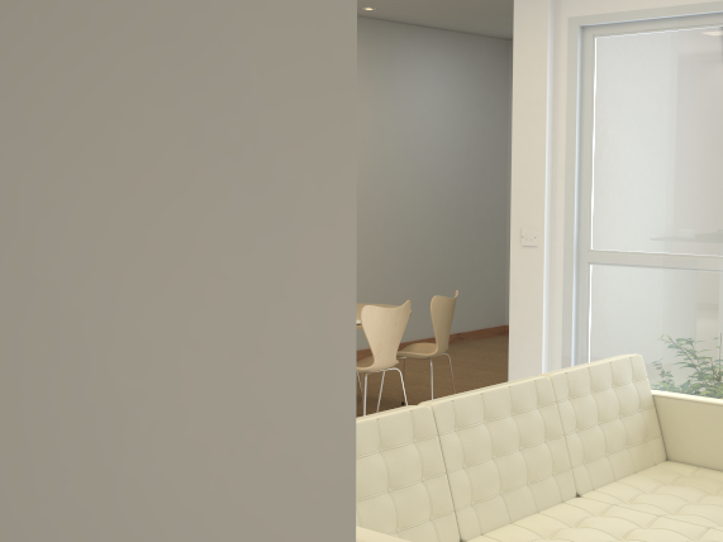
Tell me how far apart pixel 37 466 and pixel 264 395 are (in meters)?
0.05

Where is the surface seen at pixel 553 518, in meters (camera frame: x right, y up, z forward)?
(0.73, -0.93, 4.24)

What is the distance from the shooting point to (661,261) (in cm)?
671

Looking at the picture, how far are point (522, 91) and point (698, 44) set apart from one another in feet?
3.67

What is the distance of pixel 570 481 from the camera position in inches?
178

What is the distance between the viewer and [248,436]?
0.23 metres

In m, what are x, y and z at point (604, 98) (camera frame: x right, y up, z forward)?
(1.49, 1.06, 6.91)

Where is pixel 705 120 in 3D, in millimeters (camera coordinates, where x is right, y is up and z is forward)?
(1977, 862, 6491)

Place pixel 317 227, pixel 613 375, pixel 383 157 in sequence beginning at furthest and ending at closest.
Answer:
pixel 383 157 → pixel 613 375 → pixel 317 227

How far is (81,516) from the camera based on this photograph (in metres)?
0.20

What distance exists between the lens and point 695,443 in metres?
5.02

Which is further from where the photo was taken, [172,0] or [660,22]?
[660,22]

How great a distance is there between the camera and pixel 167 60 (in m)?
0.21

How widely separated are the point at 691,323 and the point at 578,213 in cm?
99

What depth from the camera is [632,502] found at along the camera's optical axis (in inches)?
178

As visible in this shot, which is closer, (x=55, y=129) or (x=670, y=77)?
(x=55, y=129)

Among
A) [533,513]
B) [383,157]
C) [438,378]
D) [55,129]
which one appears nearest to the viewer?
[55,129]

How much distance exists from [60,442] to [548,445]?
4.40m

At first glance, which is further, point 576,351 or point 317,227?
point 576,351

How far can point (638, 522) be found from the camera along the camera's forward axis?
424cm

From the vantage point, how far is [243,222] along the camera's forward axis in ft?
0.74

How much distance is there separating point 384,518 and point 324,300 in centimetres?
353

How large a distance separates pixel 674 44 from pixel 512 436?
326 centimetres
